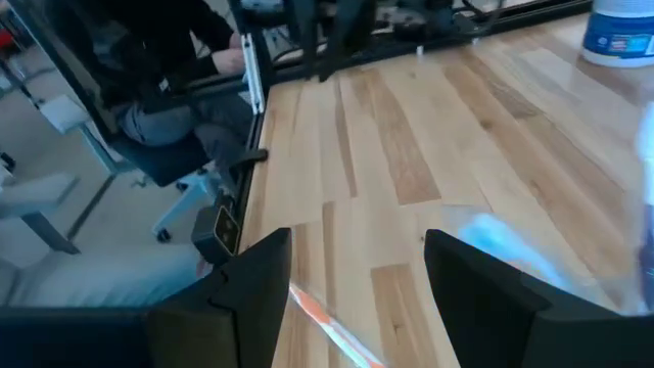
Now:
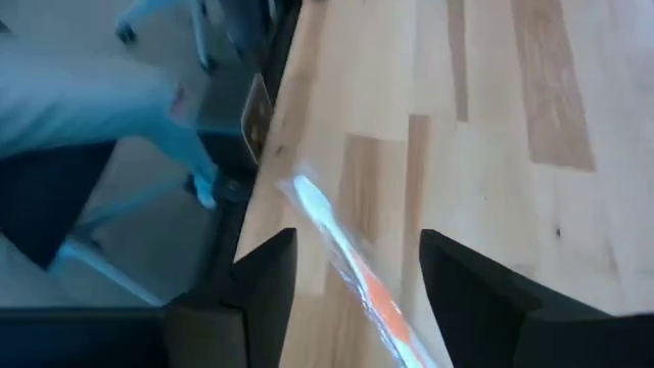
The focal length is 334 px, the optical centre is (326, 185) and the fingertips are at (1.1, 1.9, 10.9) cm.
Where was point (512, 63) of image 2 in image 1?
[380, 156]
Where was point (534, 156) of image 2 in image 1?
[401, 201]
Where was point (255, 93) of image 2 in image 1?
[221, 214]
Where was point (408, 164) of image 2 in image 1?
[324, 231]
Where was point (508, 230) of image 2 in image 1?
[390, 248]
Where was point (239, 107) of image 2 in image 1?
[213, 223]
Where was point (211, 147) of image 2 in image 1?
[202, 250]
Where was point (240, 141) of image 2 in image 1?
[216, 240]
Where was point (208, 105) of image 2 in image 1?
[197, 228]
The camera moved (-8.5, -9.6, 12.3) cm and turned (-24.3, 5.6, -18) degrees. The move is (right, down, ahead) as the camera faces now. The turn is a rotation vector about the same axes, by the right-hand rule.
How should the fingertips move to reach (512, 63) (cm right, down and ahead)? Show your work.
Same point in image 1: (380, 156)
Lens distortion: small
Without the rotation = (380, 156) rotated by (24.3, -5.6, 18) degrees = (383, 18)
Shift in x = 383 - 512 = -129 px
Pixels from centre = 383 - 326 = 57 px
Depth = (focal length × move right - pixels from centre × move ahead) / shift = (334 × (-8.5) - 57 × 12.3) / (-129) = (-2839 - 701.1) / (-129) = -3540.1 / (-129) = 27.4 cm
Right of the camera ≈ 15.4 cm
Down from the camera ≈ -10.1 cm
From the fingertips = (right, down, depth) - fingertips = (15.4, -10.1, 27.4) - (1.1, 1.9, 10.9) = (14.3, -12.0, 16.5) cm
Between the fingers? no
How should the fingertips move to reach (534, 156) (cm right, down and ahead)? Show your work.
Same point in image 1: (401, 201)
Lens distortion: small
Without the rotation = (401, 201) rotated by (24.3, -5.6, 18) degrees = (385, 76)
Shift in x = 385 - 534 = -149 px
Pixels from centre = 385 - 326 = 59 px
Depth = (focal length × move right - pixels from centre × move ahead) / shift = (334 × (-8.5) - 59 × 12.3) / (-149) = (-2839 - 725.7) / (-149) = -3564.7 / (-149) = 23.9 cm
Right of the camera ≈ 15.0 cm
Down from the camera ≈ -2.1 cm
From the fingertips = (right, down, depth) - fingertips = (15.0, -2.1, 23.9) - (1.1, 1.9, 10.9) = (13.9, -4.0, 13.0) cm
Between the fingers? no
